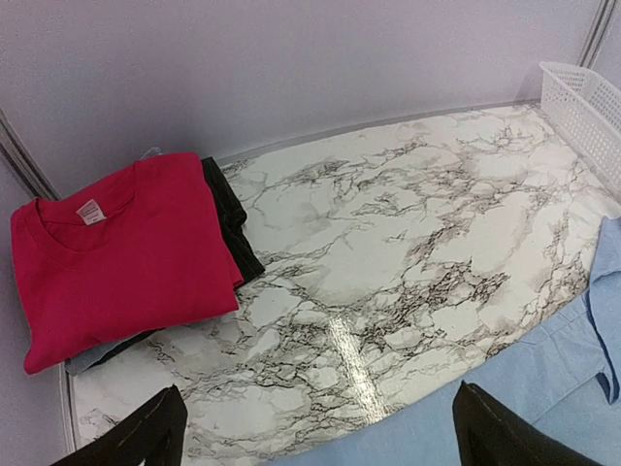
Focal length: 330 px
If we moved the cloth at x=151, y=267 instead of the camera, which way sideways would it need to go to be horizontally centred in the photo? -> right
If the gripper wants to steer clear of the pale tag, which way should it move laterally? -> right
